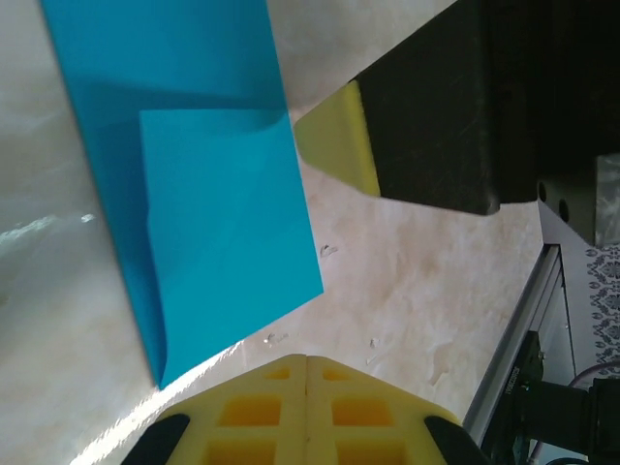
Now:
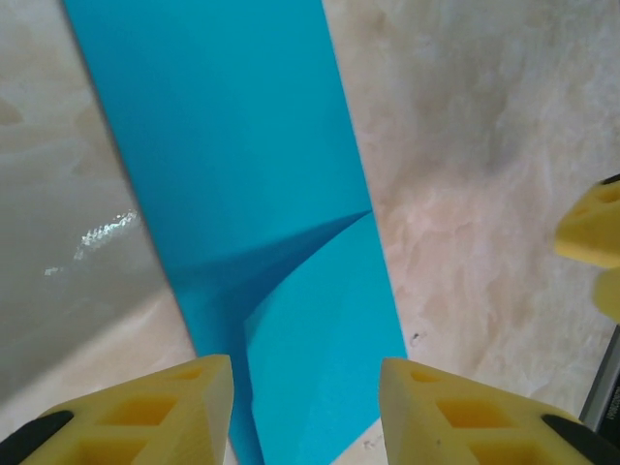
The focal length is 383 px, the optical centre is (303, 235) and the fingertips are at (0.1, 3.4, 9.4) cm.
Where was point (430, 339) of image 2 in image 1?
[341, 256]
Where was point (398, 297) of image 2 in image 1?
[311, 204]
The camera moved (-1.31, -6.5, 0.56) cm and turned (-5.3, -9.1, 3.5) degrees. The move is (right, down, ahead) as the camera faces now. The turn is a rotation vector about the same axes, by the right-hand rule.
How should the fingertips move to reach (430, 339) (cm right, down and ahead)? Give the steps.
Same point in image 1: (341, 256)
Lens distortion: small
With the camera's turn undone = (341, 256) rotated by (5.3, 9.1, -3.5) degrees = (404, 216)
Parallax in y = 216 - 339 = -123 px
Pixels from centre = 216 - 235 = -19 px
Depth = (focal length * move down - pixels from centre * move ahead) / parallax = (383 * (-6.5) - (-19) * 0.56) / (-123) = (-2489.5 - (-10.64)) / (-123) = -2478.86 / (-123) = 20.2 cm
Right of the camera = (x - centre x) * depth / focal length = (430 - 303) * 20.2 / 383 = 6.7 cm
Down from the camera = (y - centre y) * depth / focal length = (339 - 235) * 20.2 / 383 = 5.5 cm
Offset = (right, down, depth) - fingertips = (6.7, 5.5, 20.2) - (0.1, 3.4, 9.4) = (6.6, 2.1, 10.8) cm
Would the fingertips close on that exact spot? no
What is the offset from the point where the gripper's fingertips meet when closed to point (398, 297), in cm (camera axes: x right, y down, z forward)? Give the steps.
Same point in image 1: (311, 204)
Lens distortion: small
With the camera's turn undone = (311, 204) rotated by (5.3, 9.1, -3.5) degrees = (370, 165)
Parallax in y = 165 - 297 = -132 px
Pixels from centre = 165 - 235 = -70 px
Depth = (focal length * move down - pixels from centre * move ahead) / parallax = (383 * (-6.5) - (-70) * 0.56) / (-132) = (-2489.5 - (-39.2)) / (-132) = -2450.3 / (-132) = 18.6 cm
Right of the camera = (x - centre x) * depth / focal length = (398 - 303) * 18.6 / 383 = 4.6 cm
Down from the camera = (y - centre y) * depth / focal length = (297 - 235) * 18.6 / 383 = 3.0 cm
Offset = (right, down, depth) - fingertips = (4.6, 3.0, 18.6) - (0.1, 3.4, 9.4) = (4.5, -0.4, 9.2) cm
Would the fingertips close on that exact spot? no
